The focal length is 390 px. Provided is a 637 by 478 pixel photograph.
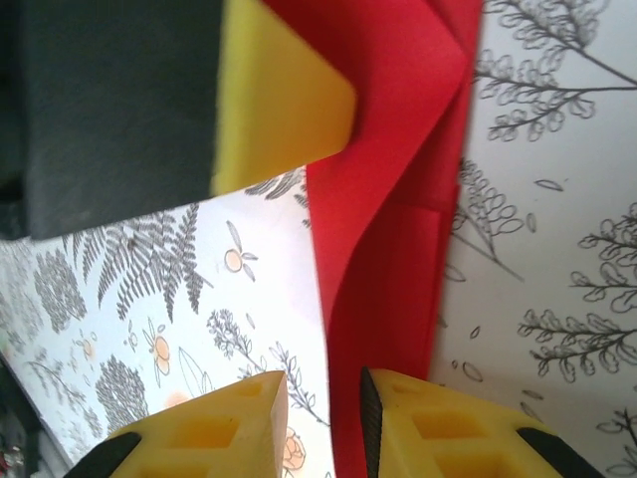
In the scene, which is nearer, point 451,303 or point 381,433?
point 381,433

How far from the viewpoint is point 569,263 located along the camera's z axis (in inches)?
2.98

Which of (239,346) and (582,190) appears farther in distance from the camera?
(239,346)

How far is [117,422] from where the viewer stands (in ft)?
0.686

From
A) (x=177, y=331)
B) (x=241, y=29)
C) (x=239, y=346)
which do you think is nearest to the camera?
(x=241, y=29)

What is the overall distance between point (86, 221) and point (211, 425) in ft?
0.142

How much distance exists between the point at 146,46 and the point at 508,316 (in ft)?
0.284

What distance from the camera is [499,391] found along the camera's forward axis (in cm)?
8.7

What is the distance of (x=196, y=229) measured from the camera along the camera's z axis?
0.146 m

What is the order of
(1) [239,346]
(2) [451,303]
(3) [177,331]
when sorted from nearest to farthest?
(2) [451,303] < (1) [239,346] < (3) [177,331]

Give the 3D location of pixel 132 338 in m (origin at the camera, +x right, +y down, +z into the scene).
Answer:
(-0.091, 0.048, 0.186)

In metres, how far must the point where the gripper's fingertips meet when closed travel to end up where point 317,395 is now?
0.030

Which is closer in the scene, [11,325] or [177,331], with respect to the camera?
[177,331]

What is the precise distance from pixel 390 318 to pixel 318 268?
0.023 m

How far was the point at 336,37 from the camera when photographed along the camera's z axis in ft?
0.323

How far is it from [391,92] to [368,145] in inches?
0.53

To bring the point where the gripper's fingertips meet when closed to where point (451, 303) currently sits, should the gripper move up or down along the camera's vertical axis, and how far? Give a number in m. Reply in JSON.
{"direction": "up", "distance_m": 0.020}

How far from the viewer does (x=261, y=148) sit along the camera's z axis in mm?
73

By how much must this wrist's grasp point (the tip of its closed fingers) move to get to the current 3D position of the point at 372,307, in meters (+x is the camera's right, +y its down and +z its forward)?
(0.012, -0.018, 0.006)

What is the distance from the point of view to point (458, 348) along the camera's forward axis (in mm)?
91

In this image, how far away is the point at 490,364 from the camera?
87 millimetres

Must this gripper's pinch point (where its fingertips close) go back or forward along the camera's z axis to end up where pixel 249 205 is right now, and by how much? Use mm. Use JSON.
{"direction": "forward", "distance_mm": 34}

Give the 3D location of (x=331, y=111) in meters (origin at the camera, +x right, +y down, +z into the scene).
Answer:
(0.002, -0.028, 0.086)

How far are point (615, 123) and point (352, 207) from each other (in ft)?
0.180

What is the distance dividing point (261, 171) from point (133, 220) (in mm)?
121

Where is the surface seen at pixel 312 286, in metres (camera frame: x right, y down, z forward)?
(-0.003, 0.014, 0.116)

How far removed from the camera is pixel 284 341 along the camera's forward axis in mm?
125
